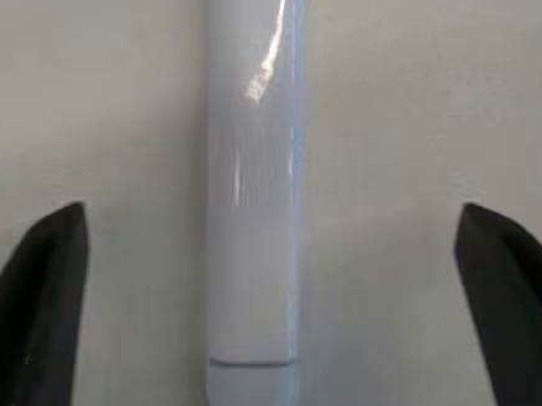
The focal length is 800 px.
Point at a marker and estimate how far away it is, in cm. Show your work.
Location: (258, 183)
Opposite edges: (207, 185), (301, 187)
Span in pixels = sqrt((301 - 207)**2 + (187 - 185)**2) = 94 px
True span ~ 1.7 cm
Depth = focal length * true span / span in pixels = 800 * 1.7 / 94 = 14.5 cm
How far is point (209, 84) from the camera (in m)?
0.15
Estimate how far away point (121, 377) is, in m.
0.16
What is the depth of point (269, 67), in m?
0.15
